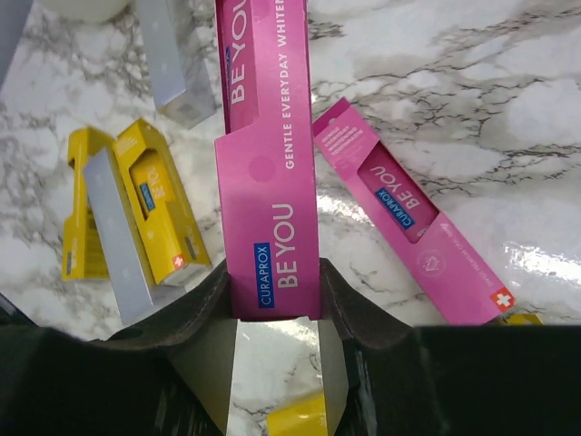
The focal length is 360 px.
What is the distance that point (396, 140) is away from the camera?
0.26 metres

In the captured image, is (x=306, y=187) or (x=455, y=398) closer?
(x=455, y=398)

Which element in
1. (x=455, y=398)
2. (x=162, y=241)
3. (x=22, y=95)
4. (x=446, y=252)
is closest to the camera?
(x=455, y=398)

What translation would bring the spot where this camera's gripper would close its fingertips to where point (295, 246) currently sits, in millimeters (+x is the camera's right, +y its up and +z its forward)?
(7, 11, -31)

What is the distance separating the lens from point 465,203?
234mm

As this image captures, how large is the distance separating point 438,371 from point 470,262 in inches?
7.27

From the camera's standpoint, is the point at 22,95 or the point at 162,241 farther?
the point at 22,95

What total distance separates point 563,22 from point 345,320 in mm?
263

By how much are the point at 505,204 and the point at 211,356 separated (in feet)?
0.68

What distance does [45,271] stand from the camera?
42.2 centimetres

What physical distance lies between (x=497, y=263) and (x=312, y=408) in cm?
14.5

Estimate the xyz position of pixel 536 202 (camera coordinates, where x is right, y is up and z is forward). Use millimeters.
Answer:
(150, 11, 216)

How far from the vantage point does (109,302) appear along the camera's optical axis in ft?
1.20

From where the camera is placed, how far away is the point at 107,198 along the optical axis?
0.33 meters

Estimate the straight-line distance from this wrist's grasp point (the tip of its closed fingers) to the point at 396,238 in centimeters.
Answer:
9.7

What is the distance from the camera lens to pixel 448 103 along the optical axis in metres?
0.25

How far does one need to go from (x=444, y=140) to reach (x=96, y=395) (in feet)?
0.83

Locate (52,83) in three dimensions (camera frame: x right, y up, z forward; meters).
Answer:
(-0.334, 0.190, 0.489)

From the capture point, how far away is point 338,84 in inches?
11.45

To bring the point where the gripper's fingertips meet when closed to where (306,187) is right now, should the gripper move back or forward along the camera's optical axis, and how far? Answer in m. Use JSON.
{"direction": "back", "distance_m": 0.034}

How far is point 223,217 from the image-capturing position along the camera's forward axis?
0.12m

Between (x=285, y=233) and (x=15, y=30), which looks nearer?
(x=285, y=233)

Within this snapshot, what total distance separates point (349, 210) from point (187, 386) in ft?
0.69

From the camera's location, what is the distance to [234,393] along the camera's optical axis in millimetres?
284

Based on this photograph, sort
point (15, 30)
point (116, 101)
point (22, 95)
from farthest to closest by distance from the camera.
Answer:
point (15, 30), point (22, 95), point (116, 101)

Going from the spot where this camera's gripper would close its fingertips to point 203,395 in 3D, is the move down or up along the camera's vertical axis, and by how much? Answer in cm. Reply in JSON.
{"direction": "down", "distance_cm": 2.2}

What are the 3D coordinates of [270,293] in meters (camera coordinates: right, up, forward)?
(-0.007, -0.025, 0.120)
